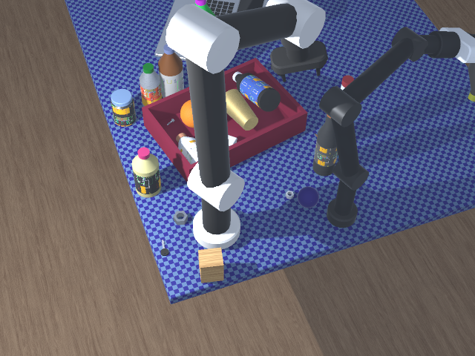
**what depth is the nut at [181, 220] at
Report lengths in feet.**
6.1 ft.

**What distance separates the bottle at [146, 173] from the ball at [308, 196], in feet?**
1.4 ft.

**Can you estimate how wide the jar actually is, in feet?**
0.2 ft.

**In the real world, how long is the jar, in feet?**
0.3 ft.

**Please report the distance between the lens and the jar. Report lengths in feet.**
6.6 ft.

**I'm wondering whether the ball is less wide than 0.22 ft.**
Yes.

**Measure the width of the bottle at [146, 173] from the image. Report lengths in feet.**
0.2 ft.

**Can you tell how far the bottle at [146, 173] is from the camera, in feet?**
6.1 ft.

